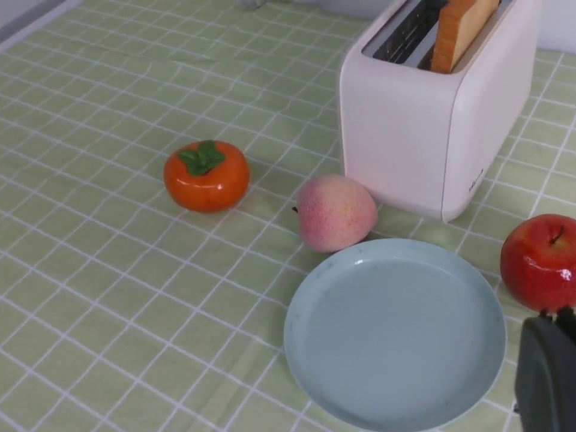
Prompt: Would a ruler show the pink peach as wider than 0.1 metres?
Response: Nope

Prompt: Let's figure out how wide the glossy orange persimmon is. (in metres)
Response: 0.089

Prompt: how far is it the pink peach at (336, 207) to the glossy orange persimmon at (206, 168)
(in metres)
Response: 0.161

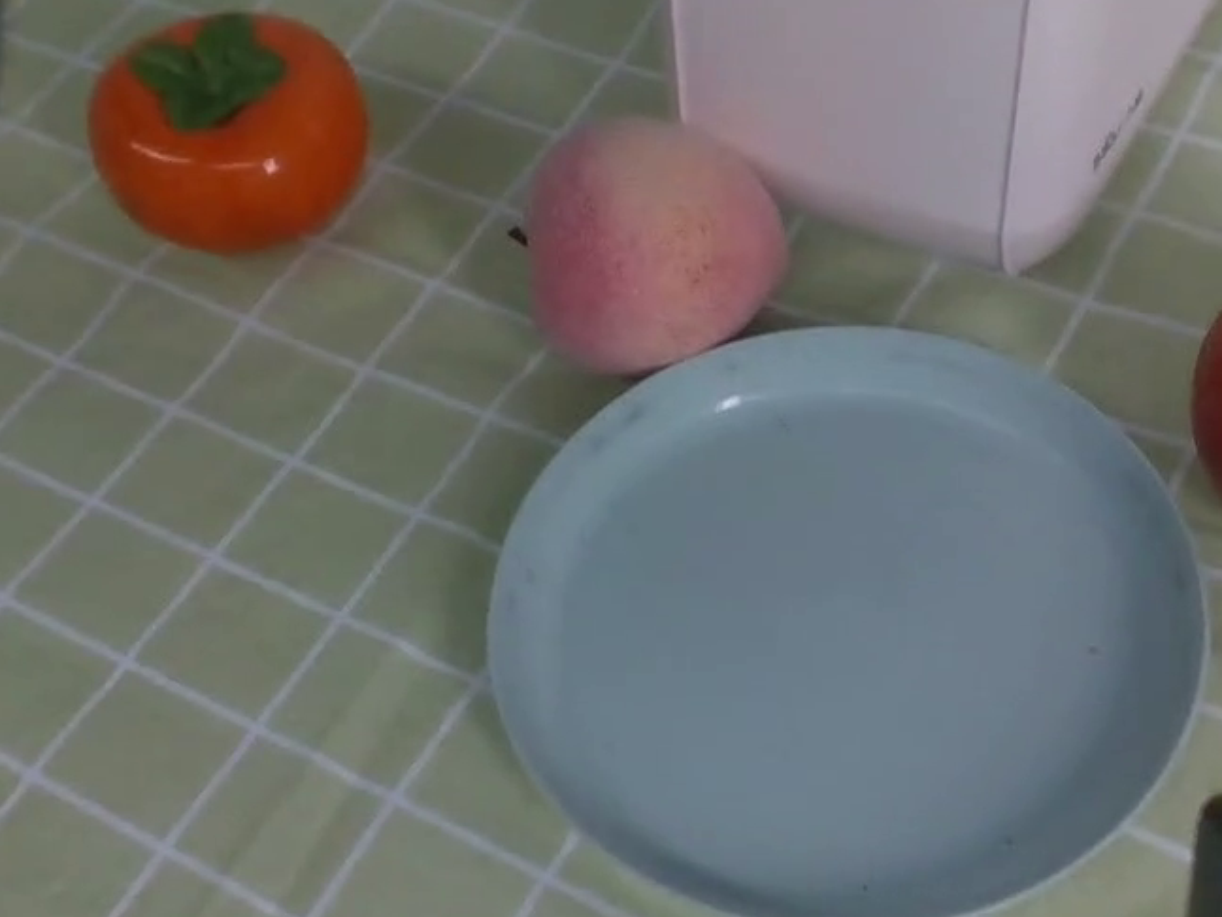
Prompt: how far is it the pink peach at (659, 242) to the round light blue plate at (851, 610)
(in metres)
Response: 0.115

